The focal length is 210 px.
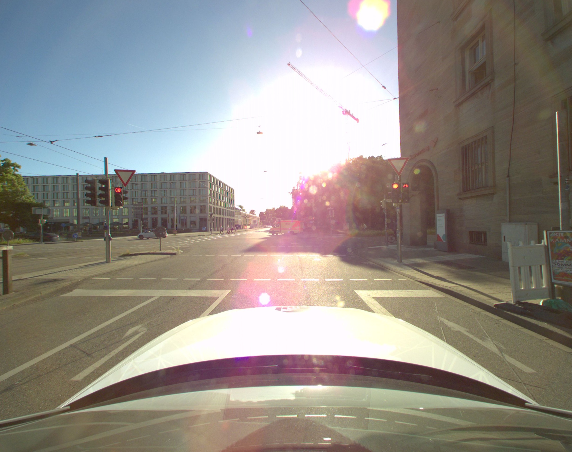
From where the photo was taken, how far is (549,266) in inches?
142

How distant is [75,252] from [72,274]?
10.8 m

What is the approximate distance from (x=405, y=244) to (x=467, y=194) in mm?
5771

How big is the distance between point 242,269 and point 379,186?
42.0 metres

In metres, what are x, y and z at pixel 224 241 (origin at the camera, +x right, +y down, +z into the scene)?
(-6.57, 1.65, 21.38)

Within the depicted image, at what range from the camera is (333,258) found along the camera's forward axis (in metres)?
10.1

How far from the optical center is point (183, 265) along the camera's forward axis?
8515mm

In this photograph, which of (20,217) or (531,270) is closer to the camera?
(531,270)

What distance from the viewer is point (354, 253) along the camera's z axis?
11.9 meters

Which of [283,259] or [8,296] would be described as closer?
[8,296]

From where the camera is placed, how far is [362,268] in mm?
8093

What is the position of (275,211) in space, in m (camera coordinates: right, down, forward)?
(-5.23, -4.49, 76.41)

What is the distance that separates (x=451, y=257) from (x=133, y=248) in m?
19.9

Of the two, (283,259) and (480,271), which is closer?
(480,271)

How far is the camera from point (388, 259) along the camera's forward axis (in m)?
9.29

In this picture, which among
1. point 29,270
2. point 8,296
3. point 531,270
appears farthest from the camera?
point 29,270

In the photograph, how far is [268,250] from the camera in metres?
13.8

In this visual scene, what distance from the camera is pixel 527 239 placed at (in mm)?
3685

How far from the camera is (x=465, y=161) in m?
9.17

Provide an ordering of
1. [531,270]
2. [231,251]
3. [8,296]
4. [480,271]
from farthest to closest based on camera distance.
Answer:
1. [231,251]
2. [480,271]
3. [8,296]
4. [531,270]

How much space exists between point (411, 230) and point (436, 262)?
613cm

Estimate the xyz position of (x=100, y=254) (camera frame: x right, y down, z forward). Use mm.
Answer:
(-11586, 1784, 13055)

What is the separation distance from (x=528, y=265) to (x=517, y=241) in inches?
17.3
